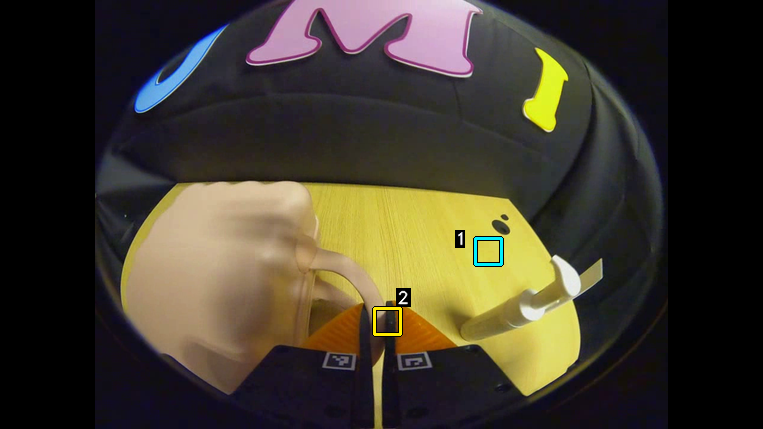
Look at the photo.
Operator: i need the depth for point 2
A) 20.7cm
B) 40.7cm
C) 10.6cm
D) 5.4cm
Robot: C
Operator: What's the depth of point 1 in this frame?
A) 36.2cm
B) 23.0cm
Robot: A
